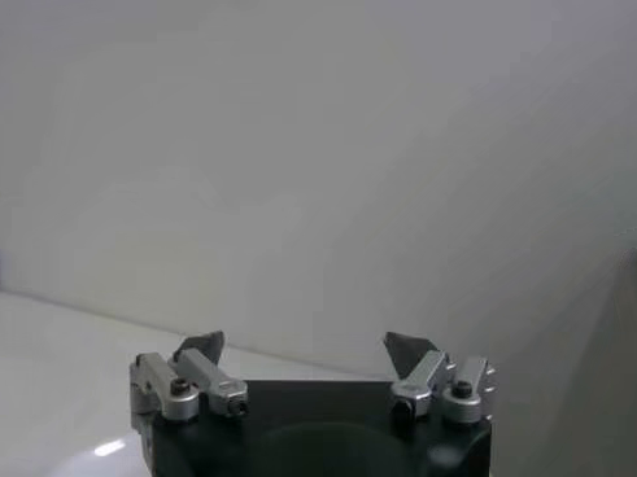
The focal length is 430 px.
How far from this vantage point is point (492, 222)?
0.57 m

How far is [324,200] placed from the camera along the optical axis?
1.854 ft

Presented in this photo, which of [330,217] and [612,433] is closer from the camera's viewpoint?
[330,217]

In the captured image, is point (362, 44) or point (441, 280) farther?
point (441, 280)

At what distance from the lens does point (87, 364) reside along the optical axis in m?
0.46

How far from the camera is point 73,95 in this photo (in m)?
0.55

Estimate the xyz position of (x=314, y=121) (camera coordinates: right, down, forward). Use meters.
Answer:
(-0.006, -0.151, 0.549)

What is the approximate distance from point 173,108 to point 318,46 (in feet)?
0.68

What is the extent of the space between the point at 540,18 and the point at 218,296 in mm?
535

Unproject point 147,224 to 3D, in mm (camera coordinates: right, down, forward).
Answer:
(-237, -19, 570)

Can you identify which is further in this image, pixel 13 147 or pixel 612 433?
pixel 612 433

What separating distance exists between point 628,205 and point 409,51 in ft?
1.12

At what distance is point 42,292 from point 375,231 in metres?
0.48

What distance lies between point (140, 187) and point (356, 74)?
12.65 inches

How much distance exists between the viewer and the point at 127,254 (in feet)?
1.89

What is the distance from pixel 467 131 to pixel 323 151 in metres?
0.18

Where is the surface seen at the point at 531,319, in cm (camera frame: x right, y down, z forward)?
(28.5, 10.9, 59.2)

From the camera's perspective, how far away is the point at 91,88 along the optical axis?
547 millimetres

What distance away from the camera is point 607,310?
1.938 ft

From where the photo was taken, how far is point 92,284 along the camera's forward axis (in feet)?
1.91

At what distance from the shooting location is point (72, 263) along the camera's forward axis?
0.58m
